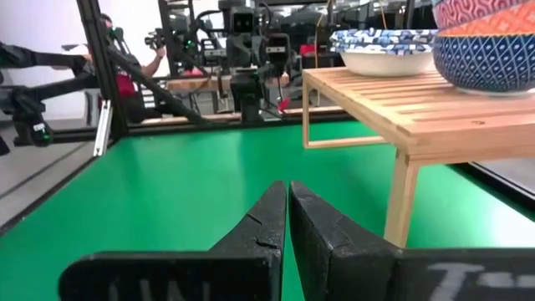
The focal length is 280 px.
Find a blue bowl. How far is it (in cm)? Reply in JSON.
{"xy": [486, 63], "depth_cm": 24.0}
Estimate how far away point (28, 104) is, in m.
0.694
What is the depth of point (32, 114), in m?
0.708
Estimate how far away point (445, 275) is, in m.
0.037
